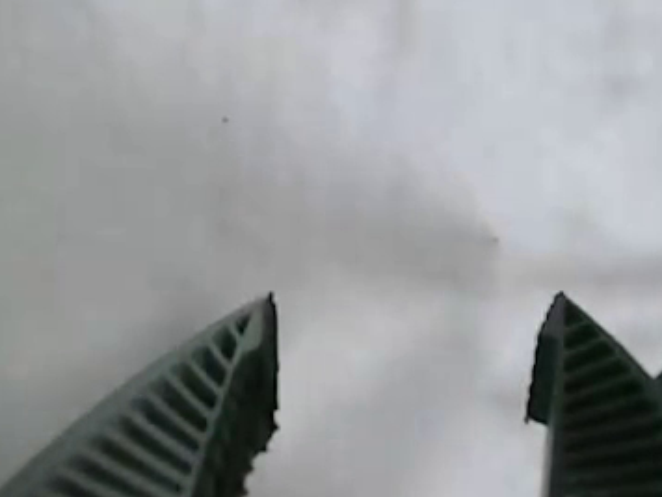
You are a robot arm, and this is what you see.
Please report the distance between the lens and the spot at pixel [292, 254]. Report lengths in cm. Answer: Approx. 14.2 cm.
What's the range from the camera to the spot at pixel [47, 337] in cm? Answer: Approx. 15.3 cm.
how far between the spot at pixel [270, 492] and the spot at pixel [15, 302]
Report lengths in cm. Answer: Approx. 5.7 cm.
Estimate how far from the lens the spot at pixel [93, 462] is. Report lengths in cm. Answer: Approx. 9.4 cm.
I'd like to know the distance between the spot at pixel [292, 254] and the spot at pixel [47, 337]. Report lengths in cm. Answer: Approx. 4.8 cm.
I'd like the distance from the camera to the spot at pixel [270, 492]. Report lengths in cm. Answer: Approx. 15.4 cm.
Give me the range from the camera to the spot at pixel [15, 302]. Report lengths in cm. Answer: Approx. 15.2 cm.
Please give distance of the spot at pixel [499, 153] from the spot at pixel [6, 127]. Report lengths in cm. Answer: Approx. 8.4 cm.
